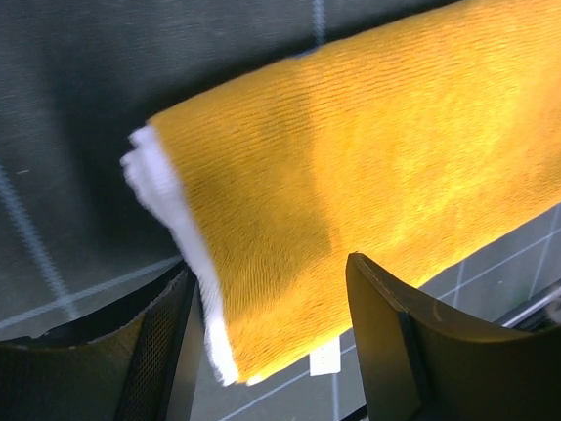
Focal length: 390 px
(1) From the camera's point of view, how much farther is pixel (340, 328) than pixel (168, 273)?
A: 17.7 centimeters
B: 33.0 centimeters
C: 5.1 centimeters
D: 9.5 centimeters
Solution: C
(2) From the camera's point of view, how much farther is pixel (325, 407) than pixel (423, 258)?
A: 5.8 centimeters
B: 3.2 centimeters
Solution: A
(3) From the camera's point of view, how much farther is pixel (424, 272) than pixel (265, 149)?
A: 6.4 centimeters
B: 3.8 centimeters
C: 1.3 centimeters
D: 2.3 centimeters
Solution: A
